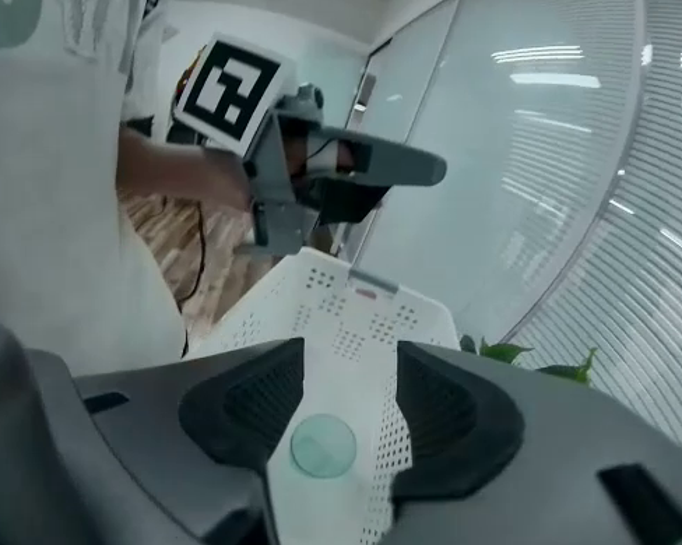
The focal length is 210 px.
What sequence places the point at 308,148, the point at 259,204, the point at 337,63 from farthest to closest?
the point at 337,63, the point at 259,204, the point at 308,148

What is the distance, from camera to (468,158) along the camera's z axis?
0.697m

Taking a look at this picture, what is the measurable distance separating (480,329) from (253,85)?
0.811 meters

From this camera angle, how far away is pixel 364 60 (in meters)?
2.113

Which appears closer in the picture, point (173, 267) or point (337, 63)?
point (173, 267)

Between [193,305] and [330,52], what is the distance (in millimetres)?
3500

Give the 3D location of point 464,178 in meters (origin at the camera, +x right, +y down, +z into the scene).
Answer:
(0.506, -0.376, 0.722)

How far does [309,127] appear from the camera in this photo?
0.109 meters

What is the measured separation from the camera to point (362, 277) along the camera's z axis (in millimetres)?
329

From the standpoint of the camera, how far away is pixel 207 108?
90 mm

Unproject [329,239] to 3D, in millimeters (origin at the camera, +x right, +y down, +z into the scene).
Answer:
(-171, -461, 2945)

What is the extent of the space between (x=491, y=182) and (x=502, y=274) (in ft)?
1.101

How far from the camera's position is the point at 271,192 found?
0.412 feet

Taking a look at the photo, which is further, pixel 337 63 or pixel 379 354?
pixel 337 63

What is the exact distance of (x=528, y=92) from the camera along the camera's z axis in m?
0.402

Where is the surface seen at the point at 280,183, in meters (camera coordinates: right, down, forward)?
(-0.038, -0.054, 0.120)

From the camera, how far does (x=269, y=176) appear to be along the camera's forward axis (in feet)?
0.382

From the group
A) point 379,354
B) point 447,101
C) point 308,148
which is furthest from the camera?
point 447,101

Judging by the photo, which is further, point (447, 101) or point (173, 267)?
point (173, 267)

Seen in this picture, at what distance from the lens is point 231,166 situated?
137 mm

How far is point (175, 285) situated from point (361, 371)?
1788 mm

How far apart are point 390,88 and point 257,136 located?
6.515 feet

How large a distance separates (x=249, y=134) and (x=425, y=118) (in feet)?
4.234
